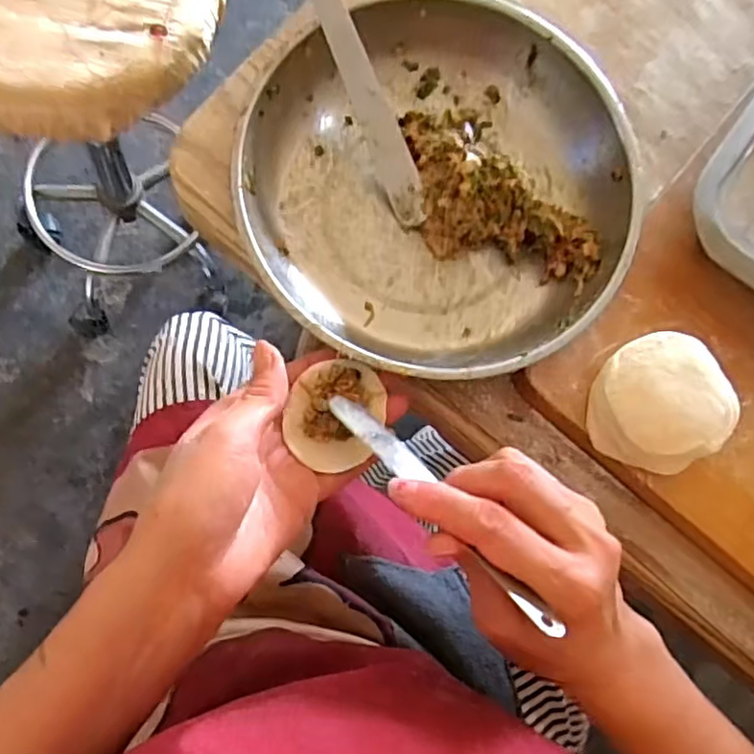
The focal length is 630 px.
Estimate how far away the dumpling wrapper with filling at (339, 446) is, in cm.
34.0
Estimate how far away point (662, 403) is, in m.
0.315
